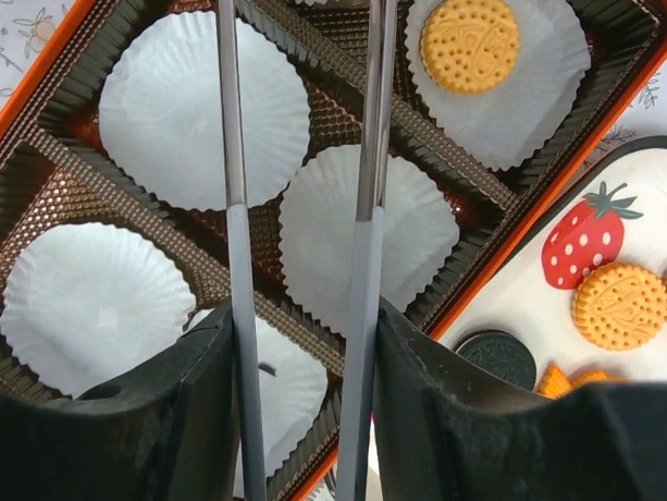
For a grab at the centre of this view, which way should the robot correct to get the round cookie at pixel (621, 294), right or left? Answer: right
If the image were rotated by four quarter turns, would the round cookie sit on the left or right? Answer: right
